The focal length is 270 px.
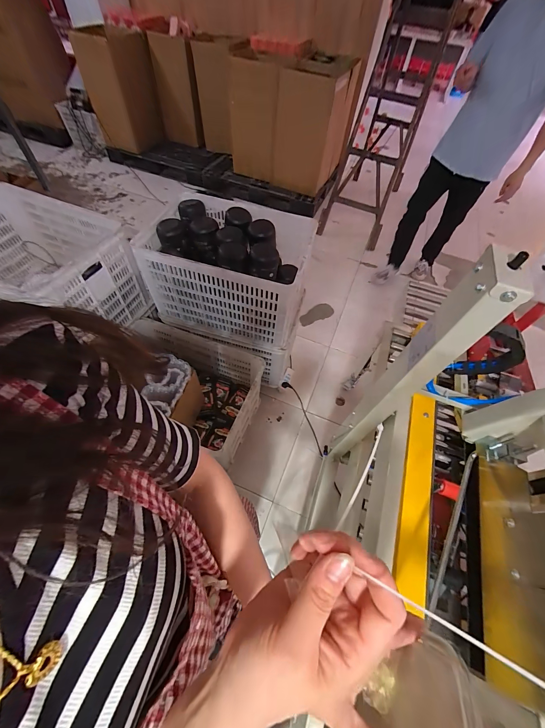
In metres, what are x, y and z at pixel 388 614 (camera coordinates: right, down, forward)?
(0.066, 0.143, 0.154)

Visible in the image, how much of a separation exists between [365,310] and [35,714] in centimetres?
192.2

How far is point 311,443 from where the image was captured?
4.553 ft

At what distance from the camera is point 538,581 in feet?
1.544

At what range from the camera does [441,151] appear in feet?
4.738

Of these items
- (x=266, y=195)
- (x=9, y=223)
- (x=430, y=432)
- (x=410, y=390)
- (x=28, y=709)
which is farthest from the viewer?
(x=266, y=195)

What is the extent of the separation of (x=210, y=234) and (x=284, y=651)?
107.4 cm

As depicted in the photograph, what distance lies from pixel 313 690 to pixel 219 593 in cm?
23.4

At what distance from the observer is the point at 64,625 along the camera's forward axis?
14.9 centimetres

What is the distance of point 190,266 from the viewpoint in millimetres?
888

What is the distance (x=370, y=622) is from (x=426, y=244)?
2.286 meters

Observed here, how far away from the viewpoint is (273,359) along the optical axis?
1.208m

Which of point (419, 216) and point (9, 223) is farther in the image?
point (419, 216)

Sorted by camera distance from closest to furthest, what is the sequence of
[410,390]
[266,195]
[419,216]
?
[410,390], [419,216], [266,195]

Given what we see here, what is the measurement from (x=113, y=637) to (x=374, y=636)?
0.507 ft

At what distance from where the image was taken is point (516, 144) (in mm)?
1309

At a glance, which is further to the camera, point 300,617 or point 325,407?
point 325,407

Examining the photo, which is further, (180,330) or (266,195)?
(266,195)

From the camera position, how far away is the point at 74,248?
3.668 ft

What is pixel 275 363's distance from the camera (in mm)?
1232

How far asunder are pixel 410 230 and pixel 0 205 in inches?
82.11

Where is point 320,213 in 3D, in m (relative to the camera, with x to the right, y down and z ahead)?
(0.379, -1.175, 2.111)

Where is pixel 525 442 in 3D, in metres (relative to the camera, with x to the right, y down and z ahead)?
(0.566, 0.175, 0.602)
